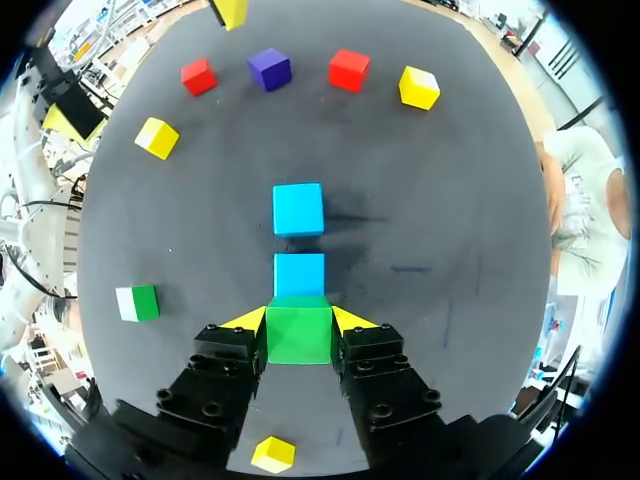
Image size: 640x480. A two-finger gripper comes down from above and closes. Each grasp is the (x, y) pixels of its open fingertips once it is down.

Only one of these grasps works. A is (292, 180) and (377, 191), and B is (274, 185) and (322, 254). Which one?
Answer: B

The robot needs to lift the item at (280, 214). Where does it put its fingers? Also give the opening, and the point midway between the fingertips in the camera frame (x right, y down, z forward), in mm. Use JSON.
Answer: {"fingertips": [[265, 217], [337, 213]], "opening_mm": 51, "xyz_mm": [-4, -12, 147]}

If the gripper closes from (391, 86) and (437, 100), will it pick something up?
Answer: Yes

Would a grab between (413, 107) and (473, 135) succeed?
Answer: No

